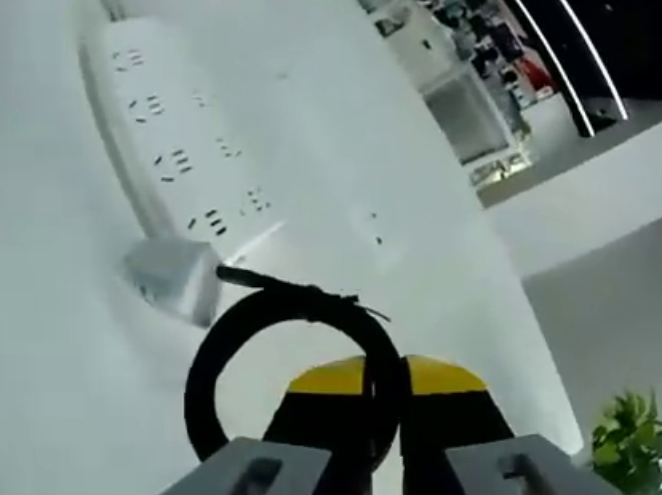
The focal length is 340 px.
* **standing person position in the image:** can't see any standing person
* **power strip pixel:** column 176, row 136
